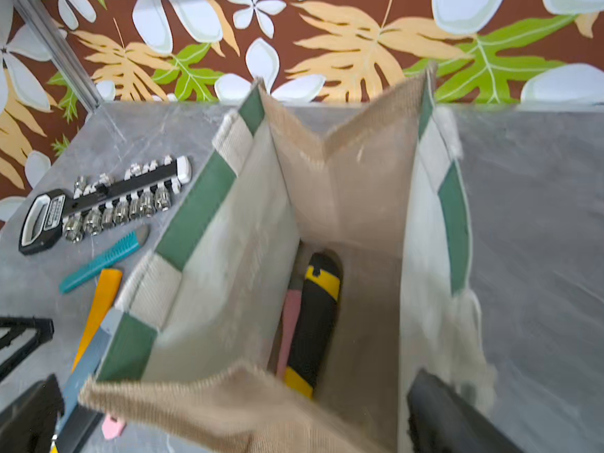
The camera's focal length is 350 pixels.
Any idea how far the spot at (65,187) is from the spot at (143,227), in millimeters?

249

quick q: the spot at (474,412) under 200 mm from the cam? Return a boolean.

true

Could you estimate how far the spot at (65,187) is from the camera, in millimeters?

605

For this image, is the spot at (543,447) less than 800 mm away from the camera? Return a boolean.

true

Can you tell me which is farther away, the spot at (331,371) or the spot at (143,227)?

spot at (143,227)

